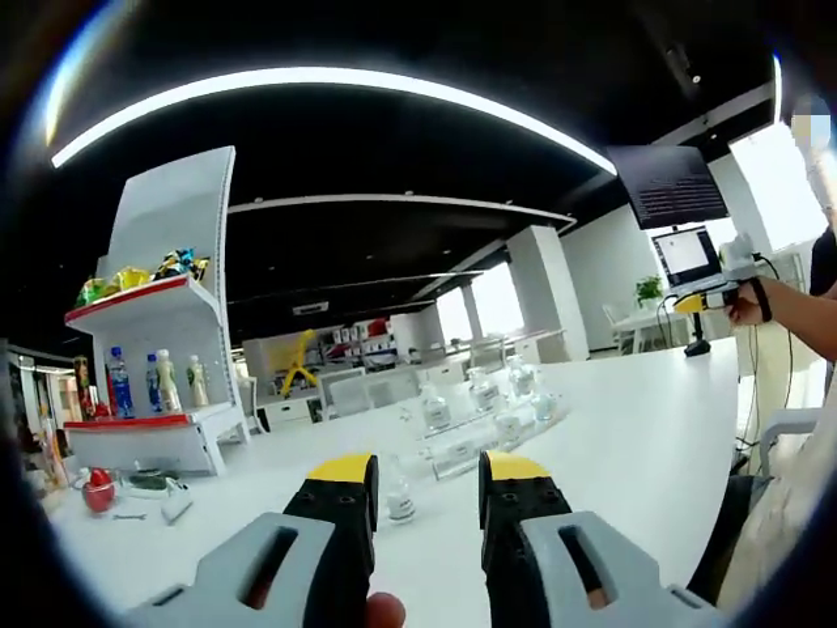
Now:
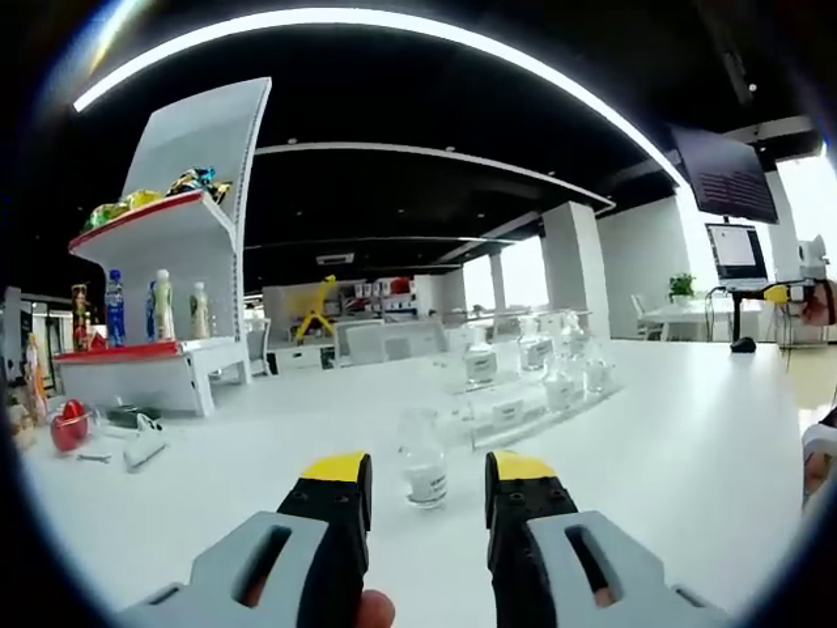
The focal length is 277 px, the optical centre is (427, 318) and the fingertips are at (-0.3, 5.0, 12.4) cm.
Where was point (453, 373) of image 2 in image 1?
[415, 423]
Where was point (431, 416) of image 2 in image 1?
[395, 459]
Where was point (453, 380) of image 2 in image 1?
[416, 428]
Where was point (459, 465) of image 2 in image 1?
[426, 491]
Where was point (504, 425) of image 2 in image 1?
[460, 460]
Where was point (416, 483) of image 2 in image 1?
[391, 505]
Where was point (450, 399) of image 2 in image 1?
[415, 443]
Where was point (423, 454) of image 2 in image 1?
[392, 486]
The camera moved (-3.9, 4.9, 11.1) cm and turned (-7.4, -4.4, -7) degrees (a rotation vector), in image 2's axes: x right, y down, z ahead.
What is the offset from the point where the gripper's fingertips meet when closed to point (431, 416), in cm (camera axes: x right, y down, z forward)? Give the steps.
In image 1: (395, 459)
Lens distortion: too large to triangulate
Depth: about 22.7 cm
Right of the camera: about 0.3 cm
Down from the camera: about 8.3 cm
From the fingertips = (right, down, depth) - fingertips = (0.3, 8.3, 22.7) - (-0.3, 5.0, 12.4) = (0.6, 3.3, 10.3) cm
Would closing now pinch that exact spot? no
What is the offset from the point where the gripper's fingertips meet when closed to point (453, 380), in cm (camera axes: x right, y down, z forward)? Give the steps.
In image 1: (416, 428)
Lens distortion: too large to triangulate
Depth: about 38.1 cm
Right of the camera = (x - centre x) * depth / focal length = (453 - 427) * 38.1 / 277 = 3.6 cm
Down from the camera = (y - centre y) * depth / focal length = (380 - 318) * 38.1 / 277 = 8.5 cm
From the fingertips = (right, down, depth) - fingertips = (3.6, 8.5, 38.1) - (-0.3, 5.0, 12.4) = (3.9, 3.5, 25.7) cm
Would closing now pinch that exact spot? no
